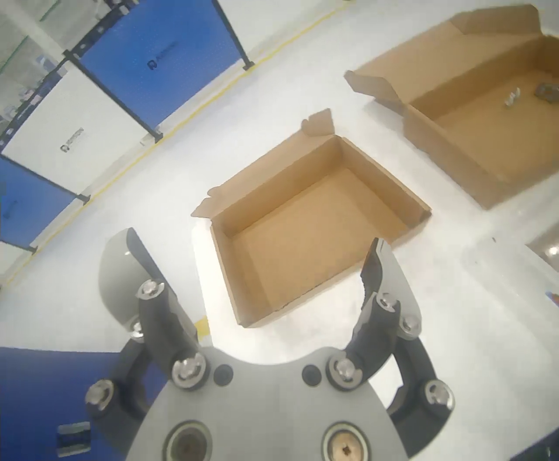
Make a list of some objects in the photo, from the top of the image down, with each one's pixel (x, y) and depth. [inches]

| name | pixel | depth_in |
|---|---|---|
| blue partition panel | [161, 53] | 86.9 |
| white partition panel | [77, 132] | 97.1 |
| open cardboard box | [309, 211] | 16.8 |
| small silver metal part | [150, 289] | 3.2 |
| small silver metal part | [387, 301] | 3.2 |
| small silver metal part | [410, 325] | 3.1 |
| small silver metal part | [136, 334] | 3.1 |
| small silver metal part | [342, 370] | 2.3 |
| small silver metal part | [186, 373] | 2.3 |
| dark grey part | [223, 375] | 2.4 |
| small silver metal part | [437, 392] | 2.5 |
| small silver metal part | [100, 393] | 2.5 |
| dark grey part | [268, 413] | 2.0 |
| small silver metal part | [343, 441] | 1.9 |
| small silver metal part | [190, 441] | 1.9 |

